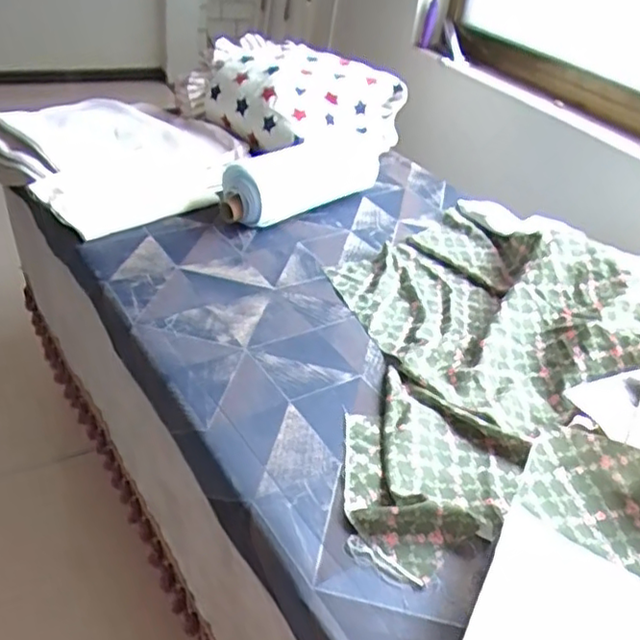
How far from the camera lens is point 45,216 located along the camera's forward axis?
48.57 inches

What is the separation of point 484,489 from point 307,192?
0.906m

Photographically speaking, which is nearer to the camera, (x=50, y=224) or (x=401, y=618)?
(x=401, y=618)

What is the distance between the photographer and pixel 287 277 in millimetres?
1151

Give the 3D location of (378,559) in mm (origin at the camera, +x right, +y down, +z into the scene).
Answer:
(64, 263, 705)

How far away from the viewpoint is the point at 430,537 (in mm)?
724

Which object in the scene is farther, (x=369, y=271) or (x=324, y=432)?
(x=369, y=271)

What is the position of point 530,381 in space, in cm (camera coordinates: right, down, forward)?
(32.2, 9.5, 98.2)

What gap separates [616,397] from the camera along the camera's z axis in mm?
881

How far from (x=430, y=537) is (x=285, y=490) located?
17.7 cm

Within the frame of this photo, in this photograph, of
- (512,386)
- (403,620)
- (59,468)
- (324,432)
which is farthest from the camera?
(59,468)

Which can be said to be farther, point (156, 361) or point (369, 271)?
point (369, 271)

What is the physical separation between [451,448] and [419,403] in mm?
84

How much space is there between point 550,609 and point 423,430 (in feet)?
0.926

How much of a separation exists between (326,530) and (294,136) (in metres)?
0.952

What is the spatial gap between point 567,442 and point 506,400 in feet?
0.529

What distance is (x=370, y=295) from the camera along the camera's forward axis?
113.0 centimetres

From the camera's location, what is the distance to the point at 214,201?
1.331m

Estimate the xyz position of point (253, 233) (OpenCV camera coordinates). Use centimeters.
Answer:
(-12.9, -16.9, 124.5)

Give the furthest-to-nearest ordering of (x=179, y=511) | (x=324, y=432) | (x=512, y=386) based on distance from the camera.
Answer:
(x=179, y=511)
(x=512, y=386)
(x=324, y=432)

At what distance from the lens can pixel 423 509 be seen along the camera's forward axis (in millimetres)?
720

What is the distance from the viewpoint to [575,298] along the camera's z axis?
1.065 meters

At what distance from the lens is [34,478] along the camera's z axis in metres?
1.668
